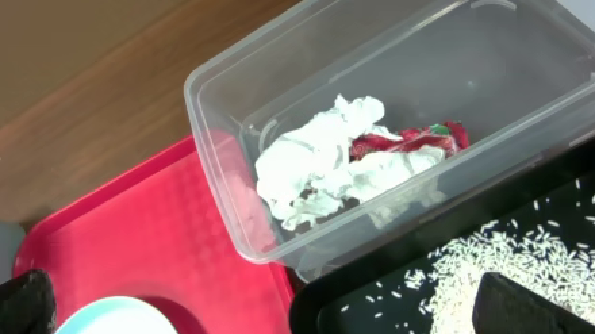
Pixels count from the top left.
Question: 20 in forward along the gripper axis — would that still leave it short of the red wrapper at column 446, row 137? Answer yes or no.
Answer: No

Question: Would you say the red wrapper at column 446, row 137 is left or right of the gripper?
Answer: Right

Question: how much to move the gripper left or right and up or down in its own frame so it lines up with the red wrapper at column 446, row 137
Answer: 5.6 in to the right, 3.0 in down

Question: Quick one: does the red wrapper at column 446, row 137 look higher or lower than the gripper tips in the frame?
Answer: Higher

